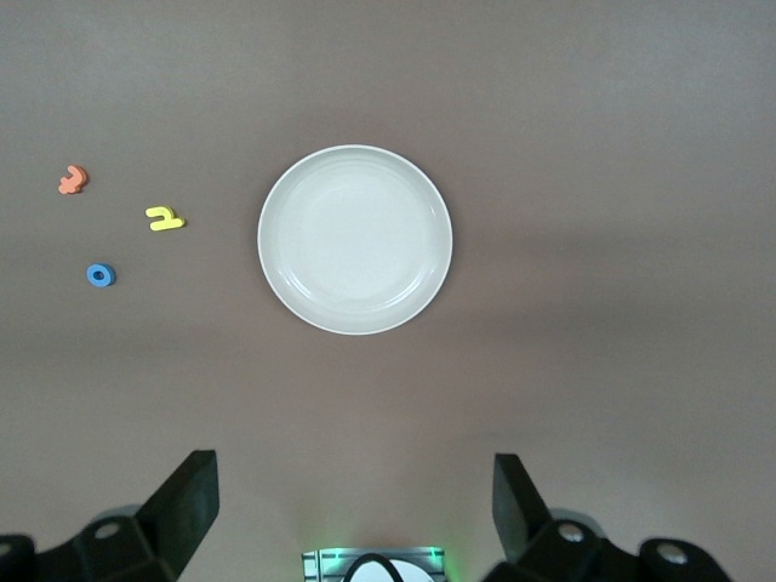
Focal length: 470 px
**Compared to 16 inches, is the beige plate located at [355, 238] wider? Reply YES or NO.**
NO

